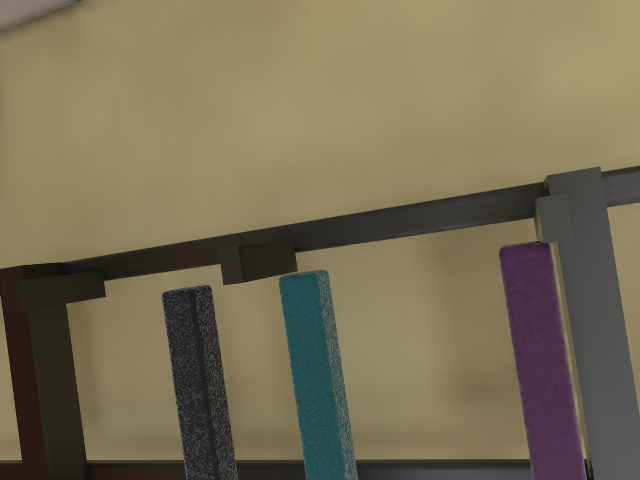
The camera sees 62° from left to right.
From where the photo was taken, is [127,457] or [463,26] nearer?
[463,26]

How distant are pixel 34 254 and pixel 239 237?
67.9 cm

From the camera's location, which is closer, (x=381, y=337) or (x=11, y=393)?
(x=381, y=337)

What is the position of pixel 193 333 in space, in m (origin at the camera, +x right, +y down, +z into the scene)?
(-0.190, 0.141, 0.805)

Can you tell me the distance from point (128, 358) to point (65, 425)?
224mm

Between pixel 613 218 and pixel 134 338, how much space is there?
0.993 metres

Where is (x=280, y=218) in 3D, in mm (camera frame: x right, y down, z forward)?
(-80, -43, 1079)

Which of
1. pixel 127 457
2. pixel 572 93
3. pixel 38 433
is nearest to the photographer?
pixel 572 93

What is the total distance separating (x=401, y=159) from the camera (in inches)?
39.05

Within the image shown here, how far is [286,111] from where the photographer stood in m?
1.068

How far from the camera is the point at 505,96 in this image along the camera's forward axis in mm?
927

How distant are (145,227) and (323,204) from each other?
423 mm

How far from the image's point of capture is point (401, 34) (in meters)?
0.986

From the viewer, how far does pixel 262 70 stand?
1.084 metres

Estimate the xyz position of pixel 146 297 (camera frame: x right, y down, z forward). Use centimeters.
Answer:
(-38.7, 12.8, 119.5)

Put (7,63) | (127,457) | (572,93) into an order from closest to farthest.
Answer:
(572,93), (127,457), (7,63)

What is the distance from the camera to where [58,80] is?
4.151 feet

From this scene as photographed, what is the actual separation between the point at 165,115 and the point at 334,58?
39.6 cm

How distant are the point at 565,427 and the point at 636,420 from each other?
0.090 meters

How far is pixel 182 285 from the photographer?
3.813ft

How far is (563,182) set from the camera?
26.08 inches

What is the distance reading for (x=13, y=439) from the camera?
1345 mm

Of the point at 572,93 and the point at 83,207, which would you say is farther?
the point at 83,207
